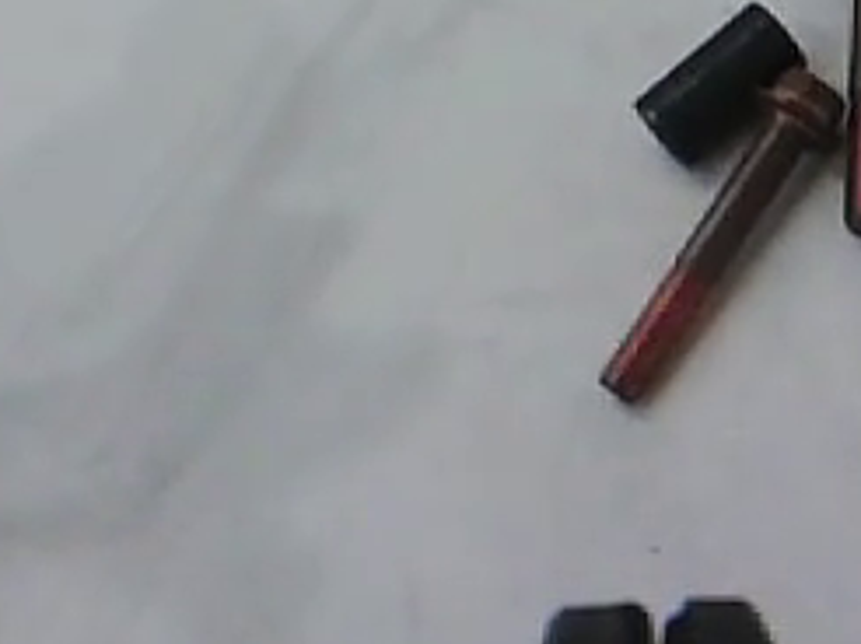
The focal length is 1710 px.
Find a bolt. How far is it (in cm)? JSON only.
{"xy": [803, 127], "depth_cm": 33.5}
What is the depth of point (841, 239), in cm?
33.4
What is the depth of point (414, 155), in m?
0.39
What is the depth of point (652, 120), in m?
0.35
